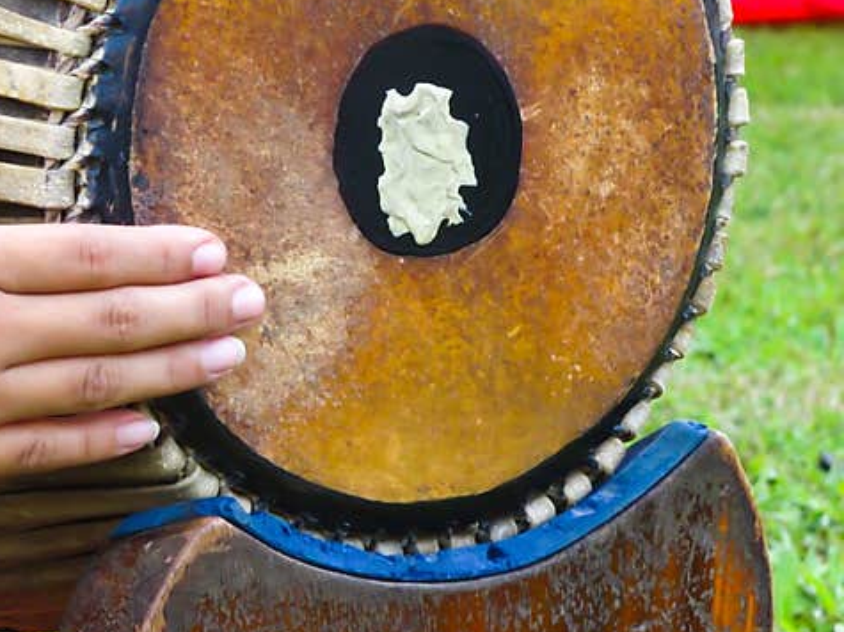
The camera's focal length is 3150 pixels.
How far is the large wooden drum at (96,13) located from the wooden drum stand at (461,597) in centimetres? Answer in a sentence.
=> A string stretched from the large wooden drum at (96,13) to the wooden drum stand at (461,597) would measure 19.7 cm.
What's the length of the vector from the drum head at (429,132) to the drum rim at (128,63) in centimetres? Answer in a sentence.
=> The estimated distance from the drum rim at (128,63) to the drum head at (429,132) is 9.9 cm.
